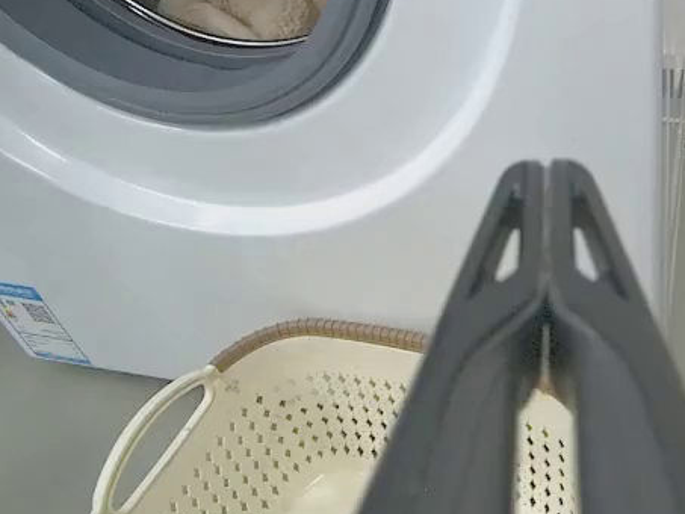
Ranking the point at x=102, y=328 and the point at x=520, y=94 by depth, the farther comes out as the point at x=102, y=328.
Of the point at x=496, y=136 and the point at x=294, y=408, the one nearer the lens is the point at x=496, y=136.
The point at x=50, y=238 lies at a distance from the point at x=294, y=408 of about 24.3 cm.
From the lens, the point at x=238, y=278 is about 61.2 cm away.
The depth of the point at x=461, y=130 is 43.3 cm.
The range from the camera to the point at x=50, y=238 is 68.2 cm.
